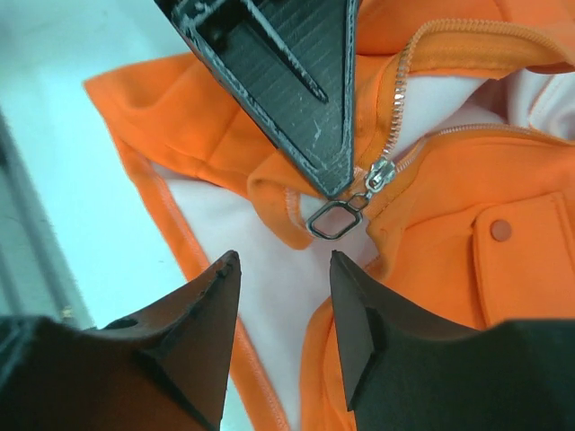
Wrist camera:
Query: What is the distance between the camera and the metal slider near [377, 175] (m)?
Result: About 0.140 metres.
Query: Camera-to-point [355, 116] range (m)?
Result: Approximately 0.137 metres.
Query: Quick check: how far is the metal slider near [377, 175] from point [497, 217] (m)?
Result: Best guess: 0.145 metres.
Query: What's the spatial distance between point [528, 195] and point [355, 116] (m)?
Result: They're about 0.179 metres apart.
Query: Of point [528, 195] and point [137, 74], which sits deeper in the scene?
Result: Point [137, 74] is further.
